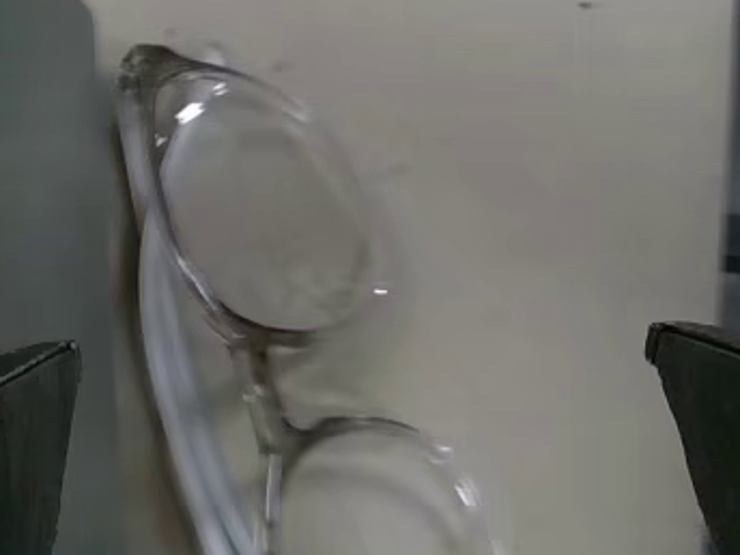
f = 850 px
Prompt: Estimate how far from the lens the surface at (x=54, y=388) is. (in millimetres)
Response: 92 mm.

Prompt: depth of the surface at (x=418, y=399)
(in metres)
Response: 0.163 m.

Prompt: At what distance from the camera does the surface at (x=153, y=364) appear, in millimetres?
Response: 147 mm.

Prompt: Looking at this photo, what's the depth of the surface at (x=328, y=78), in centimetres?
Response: 17.3 cm.

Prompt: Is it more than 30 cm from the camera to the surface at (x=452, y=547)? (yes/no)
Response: No.

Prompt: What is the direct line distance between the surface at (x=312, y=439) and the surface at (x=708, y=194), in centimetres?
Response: 9.7 cm.

